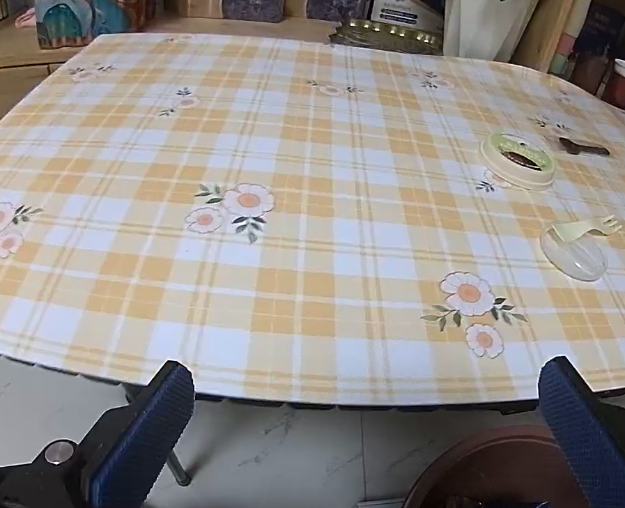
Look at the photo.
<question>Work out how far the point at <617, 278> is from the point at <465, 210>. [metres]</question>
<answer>0.153 m</answer>
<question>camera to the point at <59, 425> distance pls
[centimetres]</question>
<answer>61.6 cm</answer>
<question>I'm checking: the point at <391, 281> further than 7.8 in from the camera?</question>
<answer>yes</answer>
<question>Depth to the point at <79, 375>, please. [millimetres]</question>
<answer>207 mm</answer>
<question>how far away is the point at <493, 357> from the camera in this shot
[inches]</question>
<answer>9.5 in</answer>
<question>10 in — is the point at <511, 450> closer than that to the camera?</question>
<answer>no</answer>
